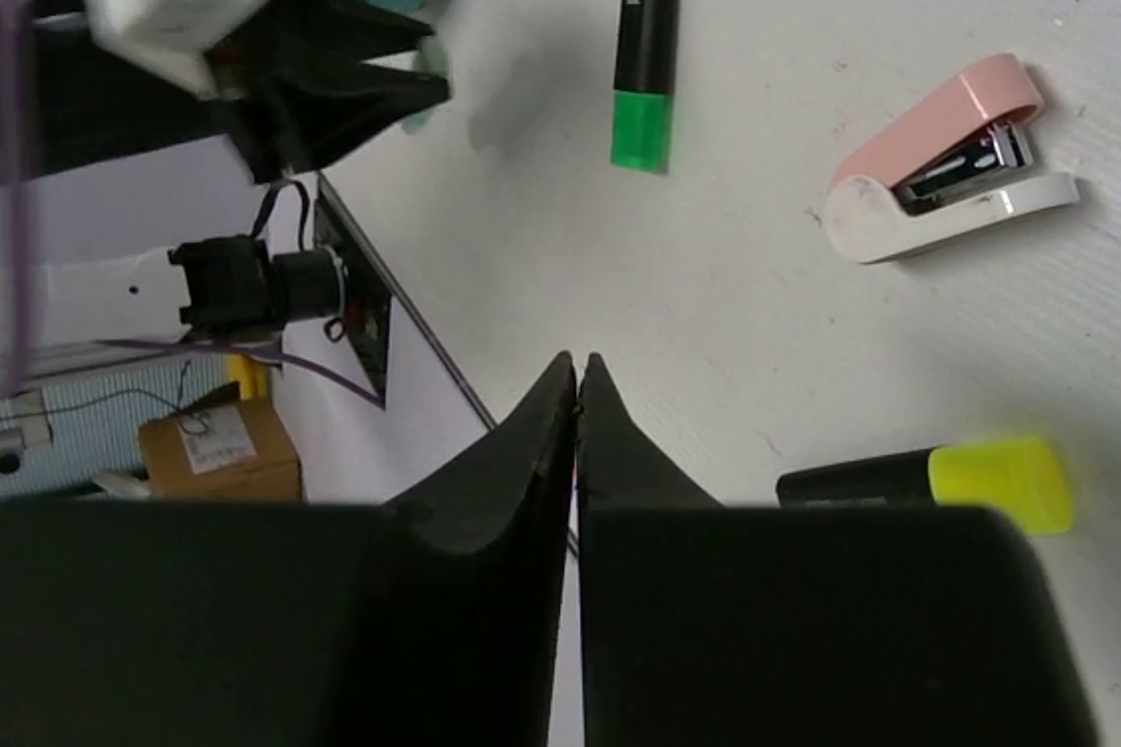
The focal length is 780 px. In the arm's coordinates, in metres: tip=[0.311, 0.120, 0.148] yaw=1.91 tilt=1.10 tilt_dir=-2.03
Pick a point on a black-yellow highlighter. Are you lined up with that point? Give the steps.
Black-yellow highlighter: at (931, 479)
Where the gripper would land if it went straight down: (968, 287)
Offset right in the picture ~ 0.002 m
Offset up in the picture ~ -0.057 m
Picture right, in the arm's axes = (cos(yaw), sin(yaw)) = (cos(1.91), sin(1.91)) = (-0.333, 0.943)
Picture up, in the arm's axes = (-sin(yaw), cos(yaw)) = (-0.943, -0.333)
Move = offset right * picture right + offset up * picture up = 0.002 * (-0.333, 0.943) + (-0.057) * (-0.943, -0.333) = (0.053, 0.021) m
New position = tip + move = (0.311, 0.120) + (0.053, 0.021) = (0.364, 0.141) m
Distance to move = sqrt(0.053**2 + 0.021**2) = 0.057 m
Lined up (within 0.02 m)? 0.057 >= 0.02, so no
